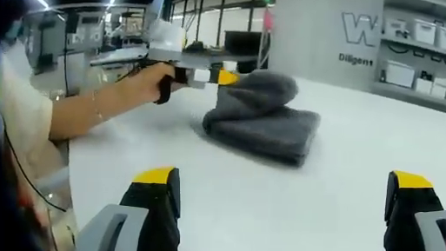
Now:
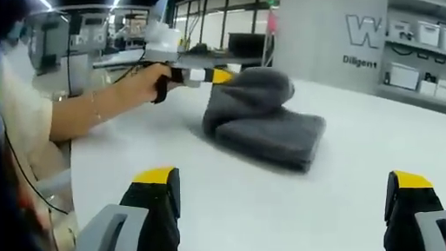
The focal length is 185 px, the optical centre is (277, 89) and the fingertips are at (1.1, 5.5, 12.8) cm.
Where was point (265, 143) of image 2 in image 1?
[260, 138]
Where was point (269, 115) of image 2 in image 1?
[269, 113]
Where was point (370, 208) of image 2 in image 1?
[368, 206]
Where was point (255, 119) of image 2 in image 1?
[256, 118]
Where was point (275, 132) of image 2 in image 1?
[271, 128]
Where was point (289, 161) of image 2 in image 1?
[284, 155]
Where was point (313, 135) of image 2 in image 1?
[307, 130]
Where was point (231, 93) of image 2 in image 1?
[237, 95]
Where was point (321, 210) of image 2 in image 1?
[316, 204]
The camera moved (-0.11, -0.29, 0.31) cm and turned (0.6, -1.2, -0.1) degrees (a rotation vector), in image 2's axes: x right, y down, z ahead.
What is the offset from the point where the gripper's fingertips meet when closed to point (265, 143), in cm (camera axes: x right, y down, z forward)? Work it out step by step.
In image 1: (260, 138)
Lens distortion: small
Corrected for the turn = (260, 138) rotated by (-0.6, 1.2, 0.1) degrees = (264, 140)
Parallax in y = 140 - 143 = -3 px, too small to triangulate
Depth ≈ 28.0 cm
Right of the camera ≈ -1.9 cm
Down from the camera ≈ 8.5 cm
Offset = (right, down, depth) - fingertips = (-1.9, 8.5, 28.0) - (1.1, 5.5, 12.8) = (-3.0, 3.0, 15.2) cm
Would the fingertips close on that exact spot? no
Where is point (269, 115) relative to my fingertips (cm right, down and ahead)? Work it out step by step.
In image 1: (269, 113)
Lens distortion: small
Corrected for the turn = (269, 113) rotated by (-0.6, 1.2, 0.1) degrees = (273, 115)
Parallax in x = 273 - 269 = 4 px, too small to triangulate
Depth ≈ 35.9 cm
Right of the camera = (x - centre x) * depth / focal length = (269 - 277) * 35.9 / 185 = -1.6 cm
Down from the camera = (y - centre y) * depth / focal length = (115 - 89) * 35.9 / 185 = 5.0 cm
Offset = (right, down, depth) - fingertips = (-1.6, 5.0, 35.9) - (1.1, 5.5, 12.8) = (-2.7, -0.5, 23.1) cm
Would the fingertips close on that exact spot? no
